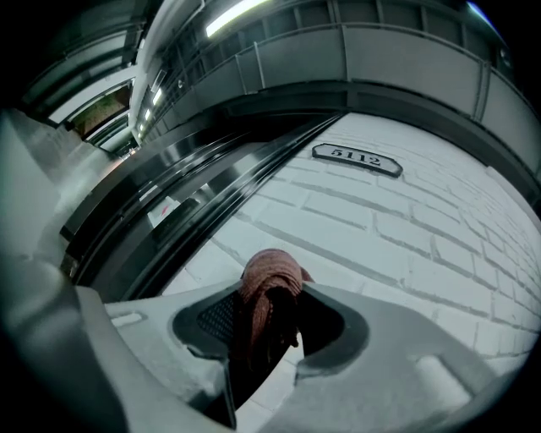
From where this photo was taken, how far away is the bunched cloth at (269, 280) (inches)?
3.0 inches, roughly.
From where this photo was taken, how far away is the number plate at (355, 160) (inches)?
11.7 inches, roughly.
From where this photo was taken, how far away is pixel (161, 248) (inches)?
6.4 inches, roughly.
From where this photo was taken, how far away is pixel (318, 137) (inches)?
18.4 inches, roughly.
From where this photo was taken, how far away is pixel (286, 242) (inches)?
7.3 inches, roughly.
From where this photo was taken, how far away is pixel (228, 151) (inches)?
43.0 inches, roughly.
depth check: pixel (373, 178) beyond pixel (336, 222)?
Yes.
